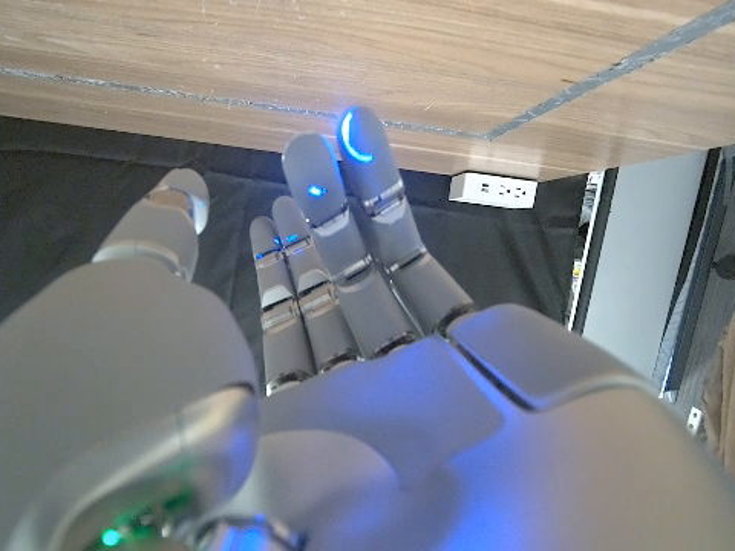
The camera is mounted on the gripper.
The spot at pixel (262, 172) lies at roughly 65.3 centimeters from the camera.
From the spot at pixel (262, 172) to the spot at pixel (224, 250) it is 16.1 centimeters.
The picture puts the spot at pixel (224, 250) at a depth of 66.2 centimeters.
The distance from the camera to the spot at pixel (616, 259) is 148.0 centimeters.
The spot at pixel (383, 72) is at a depth of 29.5 centimeters.
For the spot at pixel (639, 147) versus the spot at pixel (679, 254), closer to the camera is the spot at pixel (639, 147).
The spot at pixel (271, 127) is at a depth of 48.4 centimeters.
